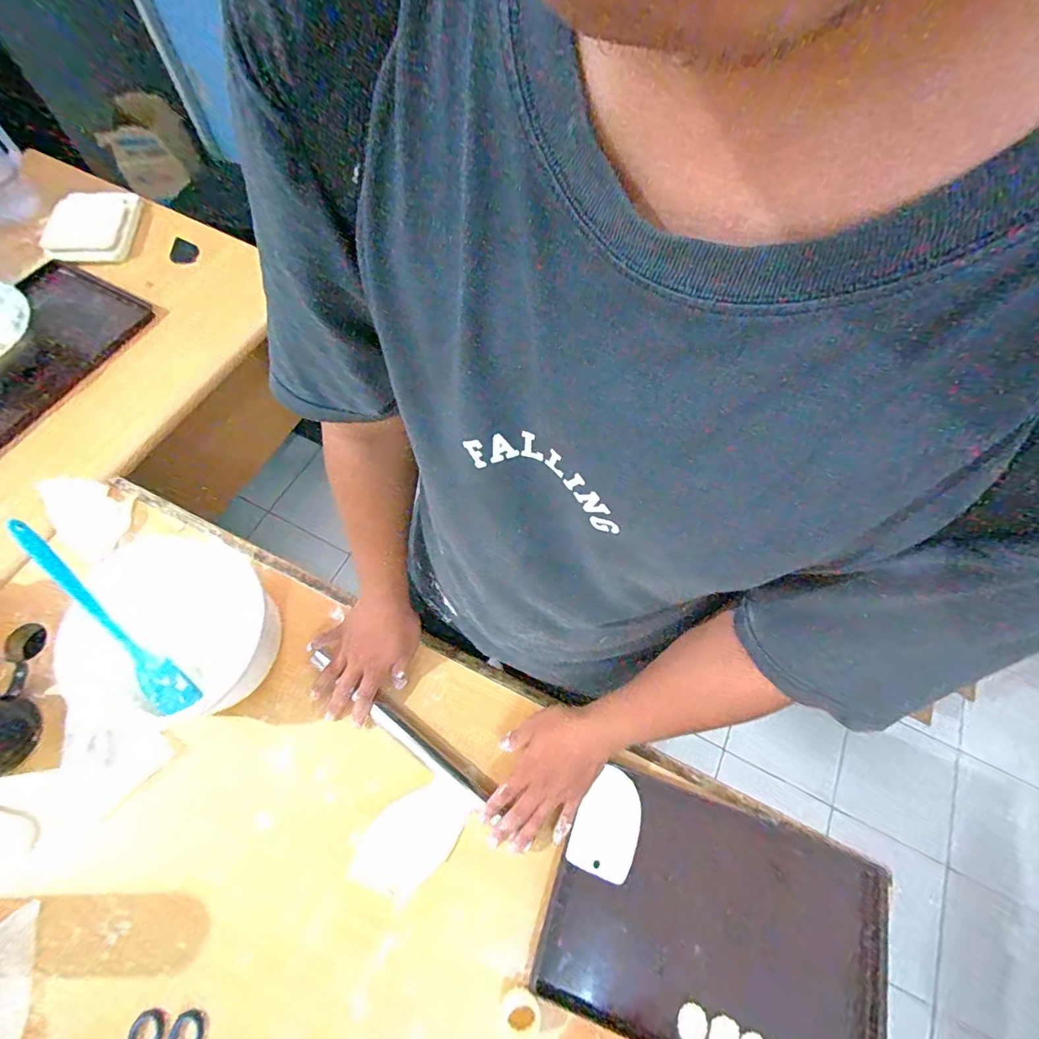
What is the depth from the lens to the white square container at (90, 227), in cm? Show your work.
Edges: (43, 227), (138, 227)
Physical span across the line of sight ≈ 18.2 cm
Apparent span = 138 − 43 = 95 px
Focal length ≈ 480 px
Distance = focal length × physical span ÷ apparent span = 480 × 18.2 ÷ 95 = 92.0 cm
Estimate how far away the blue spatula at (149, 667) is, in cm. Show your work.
Edges: (6, 524), (190, 708)
Physical span across the line of sight ≈ 29.7 cm
Apparent span = √((190 − 6)² + (708 − 524)²) = 260 px
Distance = focal length × physical span ÷ apparent span = 480 × 29.7 ÷ 260 = 54.8 cm
